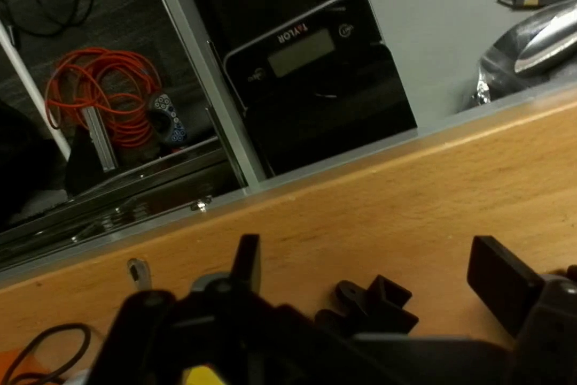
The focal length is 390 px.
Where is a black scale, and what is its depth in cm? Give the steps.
Pixel: (310, 71)
Endpoints: (231, 91), (381, 37)
Size in the image = √((381 - 231)² + (91 - 37)²) = 159 px
Physical size ≈ 15.1 cm
Distance from the camera = focal length × physical size / size in the image = 390 × 15.1 / 159 = 37.0 cm
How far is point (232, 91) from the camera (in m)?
0.393
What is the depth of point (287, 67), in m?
0.377
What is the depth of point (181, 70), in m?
1.241
